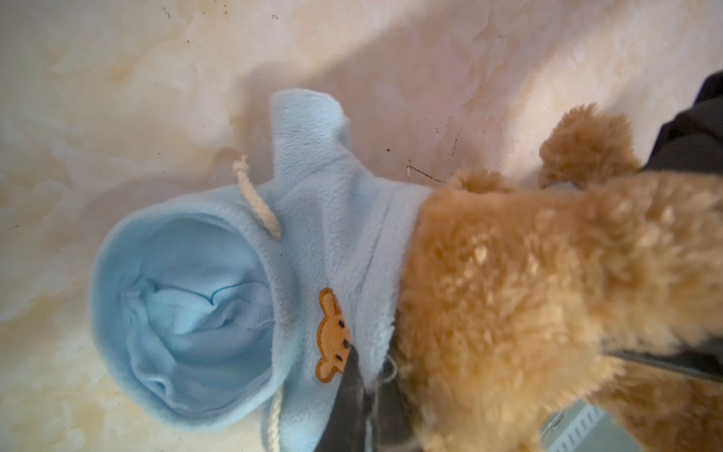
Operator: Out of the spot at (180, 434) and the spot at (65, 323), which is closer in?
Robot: spot at (65, 323)
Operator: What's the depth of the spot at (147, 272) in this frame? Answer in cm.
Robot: 13.0
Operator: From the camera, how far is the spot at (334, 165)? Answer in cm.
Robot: 11.6
